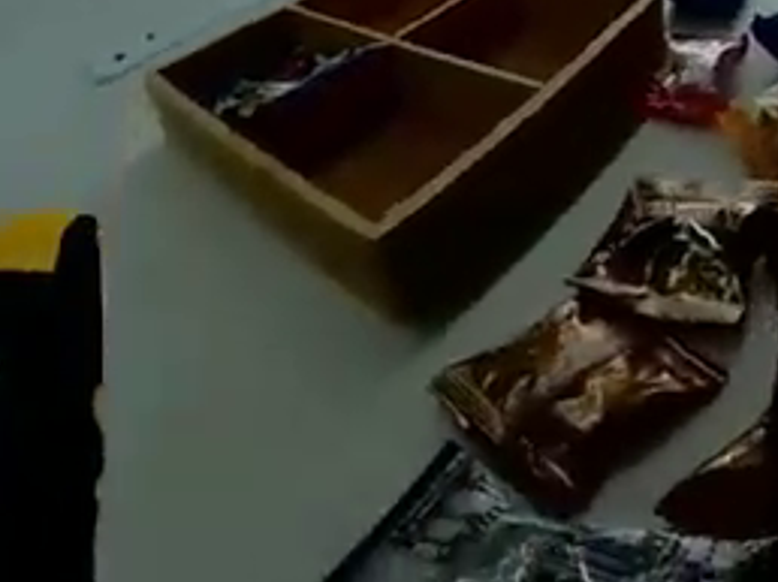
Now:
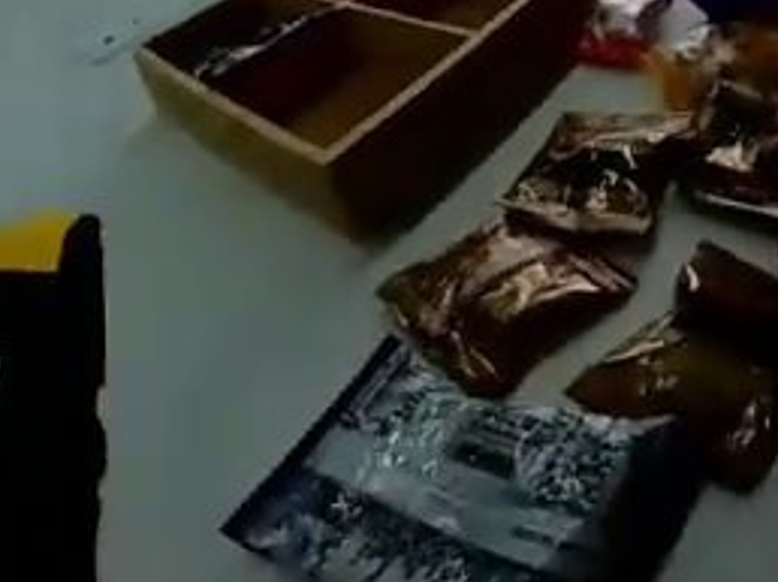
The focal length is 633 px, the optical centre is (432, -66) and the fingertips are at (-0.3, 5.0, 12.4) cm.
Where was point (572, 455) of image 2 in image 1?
out of view
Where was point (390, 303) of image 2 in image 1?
[445, 399]
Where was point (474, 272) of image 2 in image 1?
[547, 369]
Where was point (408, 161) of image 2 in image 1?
[463, 229]
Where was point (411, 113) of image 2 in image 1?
[472, 177]
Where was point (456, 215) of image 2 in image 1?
[521, 296]
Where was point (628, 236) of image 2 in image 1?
[718, 326]
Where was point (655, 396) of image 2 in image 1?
[759, 514]
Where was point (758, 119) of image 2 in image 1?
out of view
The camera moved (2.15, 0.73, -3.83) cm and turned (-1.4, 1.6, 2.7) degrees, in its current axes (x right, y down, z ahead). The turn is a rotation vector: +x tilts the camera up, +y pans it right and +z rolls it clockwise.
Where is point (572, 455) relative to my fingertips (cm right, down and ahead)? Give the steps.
In image 1: out of view, so can't triangulate
Estimated depth ≈ 11.9 cm
Right of the camera ≈ 3.6 cm
Down from the camera ≈ 13.5 cm
Offset = (right, down, depth) − fingertips = (3.6, 13.5, 11.9) − (-0.3, 5.0, 12.4) = (3.9, 8.5, -0.5) cm
Between the fingers? no
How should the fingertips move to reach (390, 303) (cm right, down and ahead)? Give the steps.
In image 1: (445, 399)
Lens distortion: too large to triangulate
Estimated depth ≈ 19.6 cm
Right of the camera ≈ -1.5 cm
Down from the camera ≈ 13.0 cm
Offset = (right, down, depth) − fingertips = (-1.5, 13.0, 19.6) − (-0.3, 5.0, 12.4) = (-1.2, 8.0, 7.2) cm
Between the fingers? no
